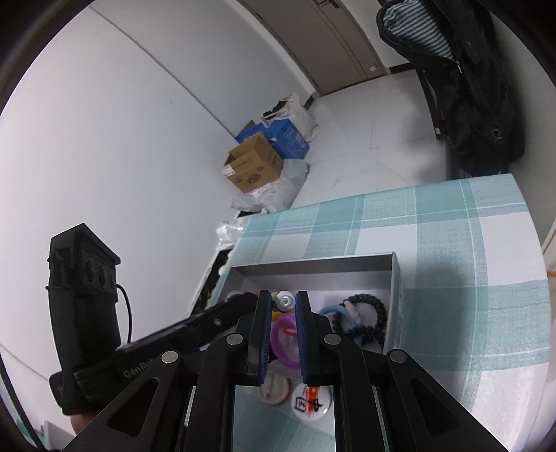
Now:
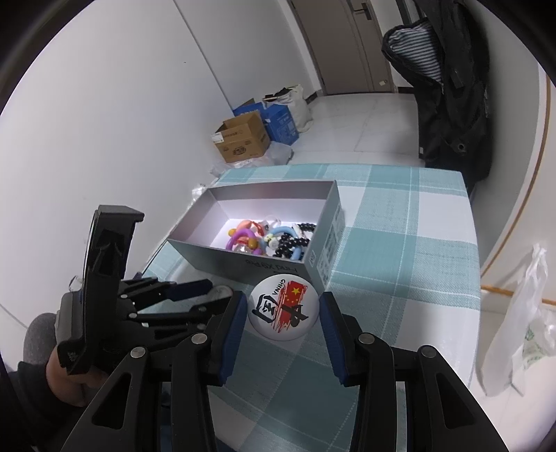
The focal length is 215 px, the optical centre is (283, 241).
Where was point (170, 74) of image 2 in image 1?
[160, 119]
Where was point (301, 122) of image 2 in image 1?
[307, 132]
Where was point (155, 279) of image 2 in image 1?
hidden
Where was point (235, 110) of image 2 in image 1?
[237, 137]
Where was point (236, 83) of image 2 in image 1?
[230, 109]
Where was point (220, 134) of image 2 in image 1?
[229, 166]
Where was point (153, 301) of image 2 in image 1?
hidden
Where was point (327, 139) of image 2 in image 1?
[339, 142]
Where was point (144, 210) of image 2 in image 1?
[172, 262]
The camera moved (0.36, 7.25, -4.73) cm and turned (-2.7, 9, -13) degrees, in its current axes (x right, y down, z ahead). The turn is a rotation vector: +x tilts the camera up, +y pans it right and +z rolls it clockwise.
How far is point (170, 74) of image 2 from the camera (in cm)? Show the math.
Match in image 1: (160, 119)
Lens distortion: too large to triangulate
Estimated depth ≈ 77.4 cm
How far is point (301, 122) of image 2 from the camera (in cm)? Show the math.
Match in image 1: (307, 132)
Lens distortion: too large to triangulate
Estimated depth ≈ 143.0 cm
